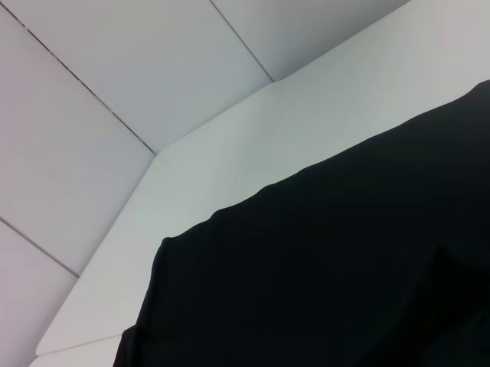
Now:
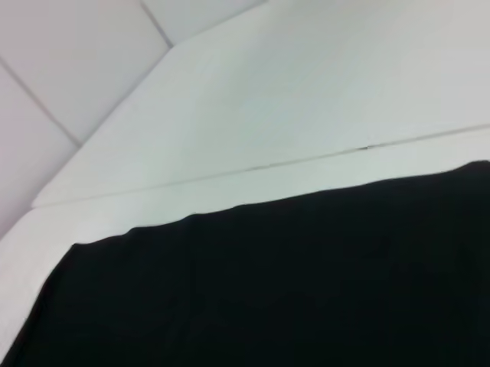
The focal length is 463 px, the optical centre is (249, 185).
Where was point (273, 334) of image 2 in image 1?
out of view
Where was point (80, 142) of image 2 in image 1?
[78, 272]
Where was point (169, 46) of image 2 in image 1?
[154, 154]
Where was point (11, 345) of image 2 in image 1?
out of view
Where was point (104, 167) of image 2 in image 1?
[107, 300]
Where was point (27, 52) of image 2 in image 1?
[13, 191]
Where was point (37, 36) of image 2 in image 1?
[22, 173]
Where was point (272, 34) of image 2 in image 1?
[259, 132]
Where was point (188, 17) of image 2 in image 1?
[171, 124]
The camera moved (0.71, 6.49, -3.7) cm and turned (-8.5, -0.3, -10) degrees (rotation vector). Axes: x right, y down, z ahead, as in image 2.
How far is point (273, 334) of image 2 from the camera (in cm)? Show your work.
In image 1: out of view, so can't triangulate
Depth ≈ 34.5 cm
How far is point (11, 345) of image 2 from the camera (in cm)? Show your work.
In image 1: out of view, so can't triangulate
Depth ≈ 52.5 cm
